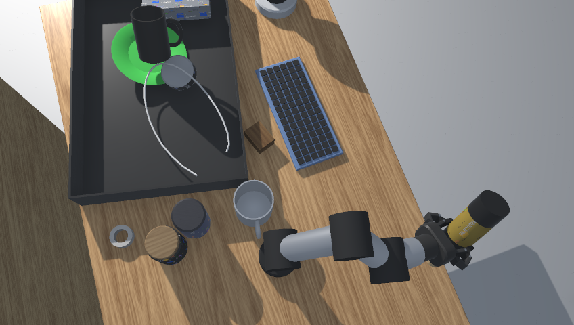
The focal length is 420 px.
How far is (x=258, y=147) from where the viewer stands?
41.16 inches

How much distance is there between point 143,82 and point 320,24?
0.52 m

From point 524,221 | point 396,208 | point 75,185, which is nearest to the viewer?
point 75,185

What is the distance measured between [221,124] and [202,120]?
5.1 centimetres

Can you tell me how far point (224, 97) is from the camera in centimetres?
111.4

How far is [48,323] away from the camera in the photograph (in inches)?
47.77

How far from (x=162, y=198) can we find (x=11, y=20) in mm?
1798

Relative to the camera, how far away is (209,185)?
3.235ft

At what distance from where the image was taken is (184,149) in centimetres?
106.0

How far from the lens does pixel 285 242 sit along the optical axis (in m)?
0.83

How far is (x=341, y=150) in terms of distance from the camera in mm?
1079

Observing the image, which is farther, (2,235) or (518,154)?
(518,154)

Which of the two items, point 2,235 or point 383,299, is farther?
point 2,235

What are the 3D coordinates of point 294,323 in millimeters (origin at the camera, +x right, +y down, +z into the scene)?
(18, 366, 954)

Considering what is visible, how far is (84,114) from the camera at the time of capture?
42.17 inches

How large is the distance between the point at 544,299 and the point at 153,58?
195.5 centimetres

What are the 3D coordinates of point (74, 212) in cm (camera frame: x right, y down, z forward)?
(-85.2, 19.9, 168.3)

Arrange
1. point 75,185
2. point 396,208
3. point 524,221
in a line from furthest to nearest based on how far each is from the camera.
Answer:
point 524,221, point 396,208, point 75,185

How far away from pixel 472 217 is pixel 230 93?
2.169ft

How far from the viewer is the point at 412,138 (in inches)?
83.61

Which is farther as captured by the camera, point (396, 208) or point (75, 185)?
point (396, 208)

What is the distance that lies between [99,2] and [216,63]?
1.245 ft

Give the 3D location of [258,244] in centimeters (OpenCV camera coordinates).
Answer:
(-6.7, 19.6, 100.3)
